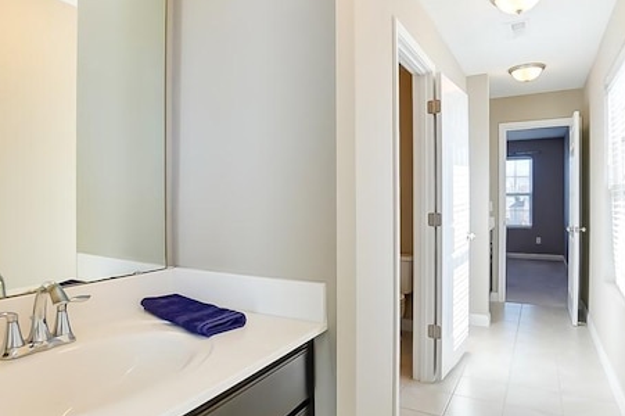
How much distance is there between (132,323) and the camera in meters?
1.26

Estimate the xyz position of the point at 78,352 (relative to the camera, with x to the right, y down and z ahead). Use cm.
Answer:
(-61, 38, 108)

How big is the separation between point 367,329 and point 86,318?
1.08 metres

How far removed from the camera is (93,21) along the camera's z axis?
1.39m

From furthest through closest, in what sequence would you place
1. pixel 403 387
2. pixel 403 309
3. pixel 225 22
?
pixel 403 309
pixel 403 387
pixel 225 22

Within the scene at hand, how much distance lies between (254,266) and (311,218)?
0.27 meters

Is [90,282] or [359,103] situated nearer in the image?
[90,282]

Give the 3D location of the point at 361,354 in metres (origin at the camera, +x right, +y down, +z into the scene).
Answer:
(0.20, 0.60, 1.70)

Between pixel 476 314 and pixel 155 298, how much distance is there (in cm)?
348

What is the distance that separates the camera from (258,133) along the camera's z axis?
1.41m

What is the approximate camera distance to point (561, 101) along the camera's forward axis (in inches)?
184

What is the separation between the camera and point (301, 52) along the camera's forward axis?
134 cm

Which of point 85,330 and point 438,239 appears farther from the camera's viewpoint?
point 438,239

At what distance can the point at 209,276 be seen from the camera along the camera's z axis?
4.92 ft

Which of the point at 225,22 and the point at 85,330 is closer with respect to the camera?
the point at 85,330

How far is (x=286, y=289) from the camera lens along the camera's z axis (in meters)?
1.37

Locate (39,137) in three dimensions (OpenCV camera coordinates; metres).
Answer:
(-0.82, -0.21, 1.24)

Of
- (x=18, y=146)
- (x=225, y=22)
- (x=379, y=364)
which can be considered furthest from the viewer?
(x=379, y=364)

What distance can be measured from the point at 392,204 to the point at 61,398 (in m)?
1.54

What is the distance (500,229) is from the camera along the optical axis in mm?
4968

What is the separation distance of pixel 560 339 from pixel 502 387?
4.30ft

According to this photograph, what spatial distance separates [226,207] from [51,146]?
1.86 ft

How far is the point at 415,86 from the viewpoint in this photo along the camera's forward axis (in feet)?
9.11
